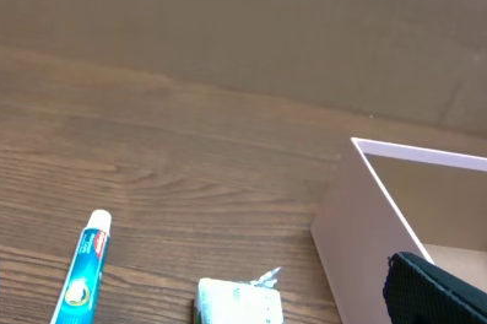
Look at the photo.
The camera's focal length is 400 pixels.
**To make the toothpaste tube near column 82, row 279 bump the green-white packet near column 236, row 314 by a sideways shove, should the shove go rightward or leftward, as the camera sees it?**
Rightward.

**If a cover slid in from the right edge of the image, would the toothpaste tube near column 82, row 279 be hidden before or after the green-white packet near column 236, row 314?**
After.

